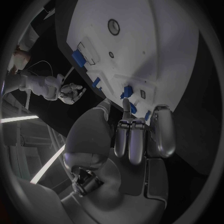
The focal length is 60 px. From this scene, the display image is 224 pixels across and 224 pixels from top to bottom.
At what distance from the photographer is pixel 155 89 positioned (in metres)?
0.105

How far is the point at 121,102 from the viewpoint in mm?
314

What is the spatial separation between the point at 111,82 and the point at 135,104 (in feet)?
0.356

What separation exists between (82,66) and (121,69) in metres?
0.179

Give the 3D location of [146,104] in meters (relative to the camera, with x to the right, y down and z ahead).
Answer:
(0.096, -0.018, 0.170)

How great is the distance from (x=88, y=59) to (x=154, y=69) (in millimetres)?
181

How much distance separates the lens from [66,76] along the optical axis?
2.993 ft

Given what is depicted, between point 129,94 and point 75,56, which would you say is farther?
point 75,56

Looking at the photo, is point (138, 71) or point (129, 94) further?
point (129, 94)

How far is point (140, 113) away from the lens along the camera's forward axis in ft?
0.784

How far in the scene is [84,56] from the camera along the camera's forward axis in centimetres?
17.1

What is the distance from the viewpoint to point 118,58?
0.344 feet

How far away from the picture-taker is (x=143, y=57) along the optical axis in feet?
0.230

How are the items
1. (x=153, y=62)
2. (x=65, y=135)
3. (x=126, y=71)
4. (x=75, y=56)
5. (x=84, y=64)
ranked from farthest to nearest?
(x=65, y=135)
(x=84, y=64)
(x=75, y=56)
(x=126, y=71)
(x=153, y=62)

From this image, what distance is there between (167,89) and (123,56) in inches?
3.56

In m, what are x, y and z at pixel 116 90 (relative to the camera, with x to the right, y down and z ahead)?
(0.015, -0.070, 0.243)

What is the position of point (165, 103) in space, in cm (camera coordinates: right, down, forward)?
(11.2, -1.5, 10.4)

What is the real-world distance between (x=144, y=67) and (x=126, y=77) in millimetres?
64

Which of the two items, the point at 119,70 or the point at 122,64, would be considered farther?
the point at 119,70

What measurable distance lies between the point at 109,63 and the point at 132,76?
6.0 cm

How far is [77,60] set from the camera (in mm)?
189

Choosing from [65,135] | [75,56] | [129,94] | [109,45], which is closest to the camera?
[109,45]

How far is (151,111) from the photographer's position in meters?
0.169
